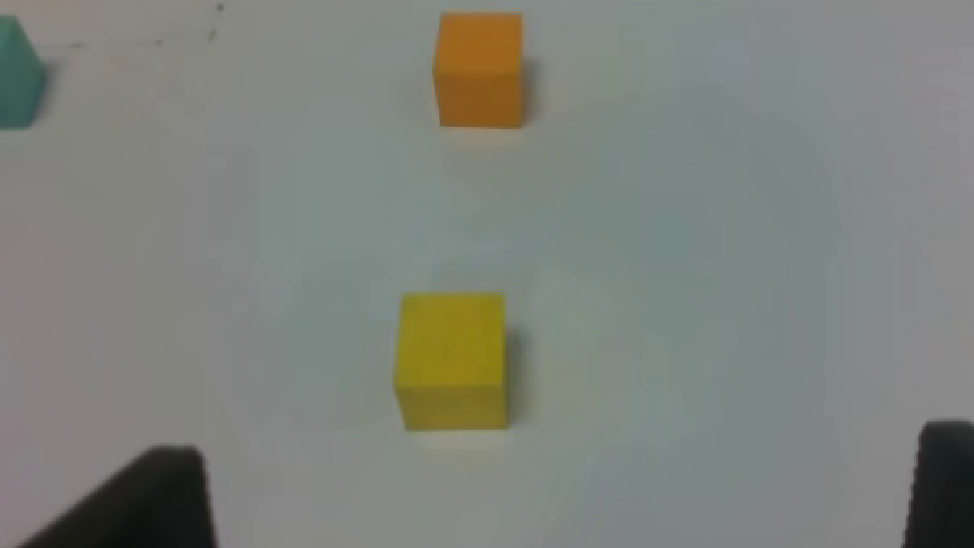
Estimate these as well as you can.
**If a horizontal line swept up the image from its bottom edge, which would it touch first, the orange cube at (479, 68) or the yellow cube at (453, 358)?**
The yellow cube

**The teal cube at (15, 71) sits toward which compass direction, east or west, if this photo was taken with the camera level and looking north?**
West

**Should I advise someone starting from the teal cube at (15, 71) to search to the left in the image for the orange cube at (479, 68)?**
No

